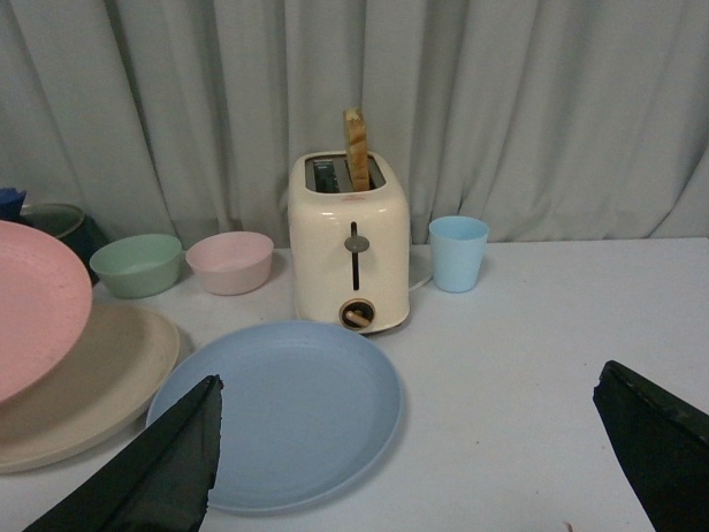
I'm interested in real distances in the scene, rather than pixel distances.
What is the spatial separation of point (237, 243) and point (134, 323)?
7.72 inches

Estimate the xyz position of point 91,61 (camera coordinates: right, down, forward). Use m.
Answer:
(-0.318, -0.247, 0.554)

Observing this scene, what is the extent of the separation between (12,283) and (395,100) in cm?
46.4

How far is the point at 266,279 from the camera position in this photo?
644 millimetres

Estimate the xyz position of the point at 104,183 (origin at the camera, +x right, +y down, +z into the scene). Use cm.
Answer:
(-35.4, -11.7, 64.7)

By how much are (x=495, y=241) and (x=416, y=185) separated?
168 millimetres

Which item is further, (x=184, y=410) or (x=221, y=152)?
(x=221, y=152)

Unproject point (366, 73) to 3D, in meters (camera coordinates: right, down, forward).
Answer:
(0.015, -0.238, 0.568)

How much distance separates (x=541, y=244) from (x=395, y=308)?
1.086ft

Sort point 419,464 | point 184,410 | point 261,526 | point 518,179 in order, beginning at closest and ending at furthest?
1. point 184,410
2. point 261,526
3. point 419,464
4. point 518,179

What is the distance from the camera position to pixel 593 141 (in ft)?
2.07

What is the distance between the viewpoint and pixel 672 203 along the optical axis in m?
0.69

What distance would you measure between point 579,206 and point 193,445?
72.1cm

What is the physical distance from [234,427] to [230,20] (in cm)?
44.5

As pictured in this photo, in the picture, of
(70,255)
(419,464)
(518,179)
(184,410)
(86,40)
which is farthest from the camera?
(518,179)

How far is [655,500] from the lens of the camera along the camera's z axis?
8.3 centimetres

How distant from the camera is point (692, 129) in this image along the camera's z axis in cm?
62.4

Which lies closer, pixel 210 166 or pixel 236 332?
pixel 236 332

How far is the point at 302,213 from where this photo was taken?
467 millimetres

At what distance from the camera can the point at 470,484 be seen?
1.208ft

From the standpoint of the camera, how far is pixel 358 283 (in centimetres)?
48.7

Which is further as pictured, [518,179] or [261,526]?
[518,179]

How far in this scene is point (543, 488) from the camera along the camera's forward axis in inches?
14.31
